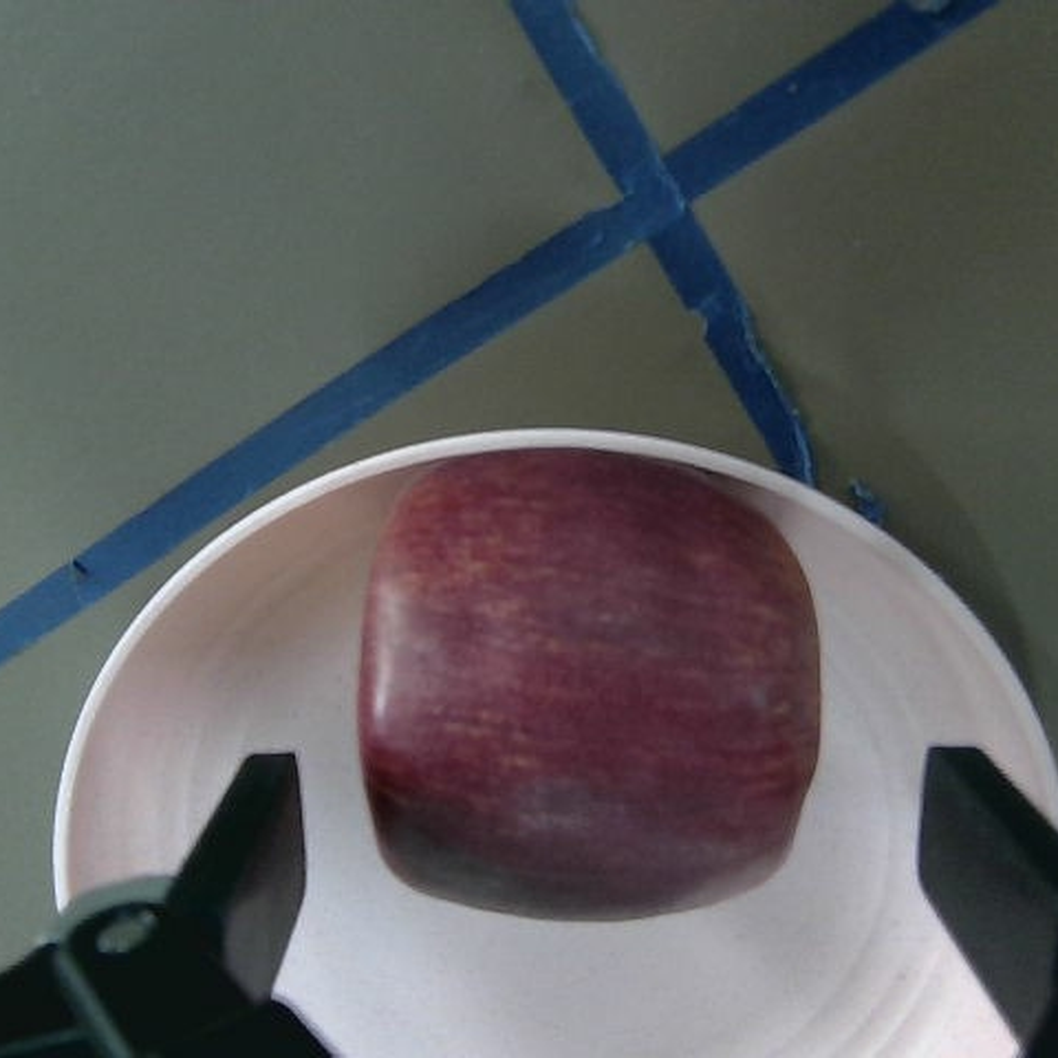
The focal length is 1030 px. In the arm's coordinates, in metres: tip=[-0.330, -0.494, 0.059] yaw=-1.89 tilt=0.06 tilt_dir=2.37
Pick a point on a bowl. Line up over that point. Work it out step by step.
Bowl: pixel (823, 964)
Going straight down, the gripper lands at: (609, 775)
Error right in the picture ≈ 0.048 m
Error up in the picture ≈ -0.075 m
Picture right, in the arm's axes = (cos(yaw), sin(yaw)) = (cos(-1.89), sin(-1.89)) = (-0.314, -0.949)
Picture up, in the arm's axes = (-sin(yaw), cos(yaw)) = (0.949, -0.314)
Move = error right × picture right + error up × picture up = 0.048 × (-0.314, -0.949) + (-0.075) × (0.949, -0.314) = (-0.086, -0.022) m
Target = tip + move = (-0.330, -0.494) + (-0.086, -0.022) = (-0.416, -0.516) m
Length of the move = √((-0.086)² + (-0.022)²) = 0.089 m
Lined up to begin with (within 0.02 m)? 0.089 ≥ 0.02, so no
